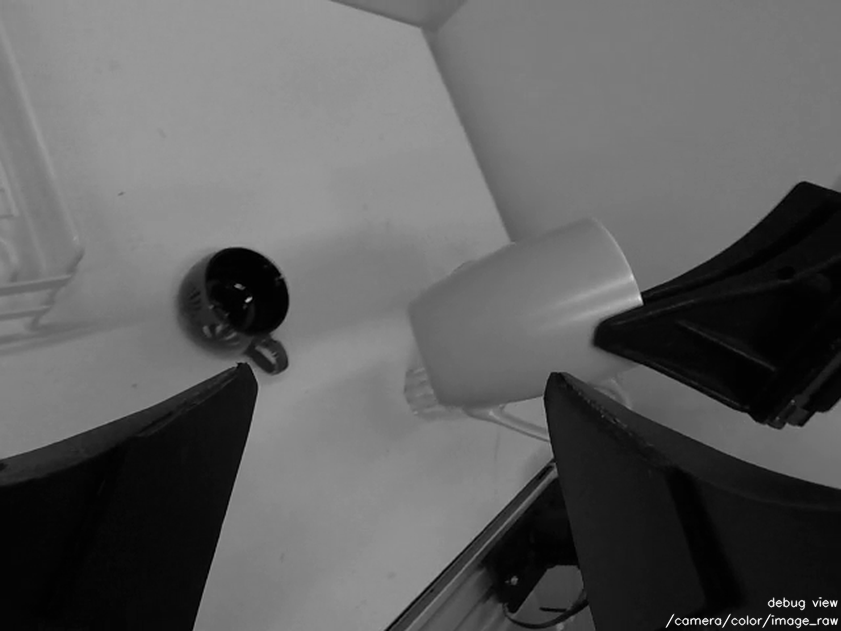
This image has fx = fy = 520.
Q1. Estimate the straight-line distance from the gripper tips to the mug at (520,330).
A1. 10.9 centimetres.

